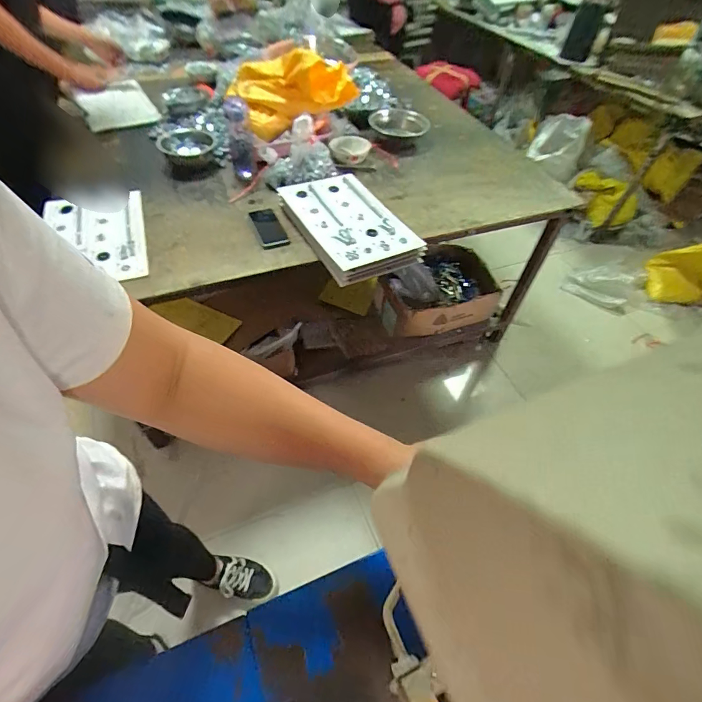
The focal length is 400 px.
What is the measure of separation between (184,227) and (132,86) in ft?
3.599

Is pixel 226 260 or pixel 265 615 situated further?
pixel 226 260

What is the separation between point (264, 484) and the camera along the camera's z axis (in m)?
1.422

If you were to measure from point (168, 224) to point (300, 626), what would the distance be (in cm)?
119.5

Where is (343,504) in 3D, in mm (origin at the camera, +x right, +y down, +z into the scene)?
(-26, 516, 1344)

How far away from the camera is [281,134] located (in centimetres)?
146.2

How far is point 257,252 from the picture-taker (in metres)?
1.084

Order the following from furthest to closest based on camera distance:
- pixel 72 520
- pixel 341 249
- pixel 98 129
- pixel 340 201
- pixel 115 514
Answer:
pixel 98 129, pixel 340 201, pixel 341 249, pixel 115 514, pixel 72 520

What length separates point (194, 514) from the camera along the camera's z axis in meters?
1.383

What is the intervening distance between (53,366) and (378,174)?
1.285m

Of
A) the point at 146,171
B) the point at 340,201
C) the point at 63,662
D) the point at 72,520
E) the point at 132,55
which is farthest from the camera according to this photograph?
the point at 132,55

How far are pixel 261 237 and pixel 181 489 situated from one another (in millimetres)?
923

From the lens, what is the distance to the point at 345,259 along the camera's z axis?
3.319 ft

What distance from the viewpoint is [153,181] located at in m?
1.369

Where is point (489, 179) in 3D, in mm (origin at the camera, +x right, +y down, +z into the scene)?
(502, -624, 1448)

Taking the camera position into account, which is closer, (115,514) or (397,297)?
(115,514)

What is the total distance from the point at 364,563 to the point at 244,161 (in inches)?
50.80

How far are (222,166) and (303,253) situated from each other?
579 mm

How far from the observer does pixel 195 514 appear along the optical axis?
4.540 feet

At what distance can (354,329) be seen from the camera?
5.925ft

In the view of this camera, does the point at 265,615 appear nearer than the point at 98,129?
Yes

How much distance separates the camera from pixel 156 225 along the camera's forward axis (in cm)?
122.5

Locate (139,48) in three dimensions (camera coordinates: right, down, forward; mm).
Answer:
(-1094, -1566, 2066)
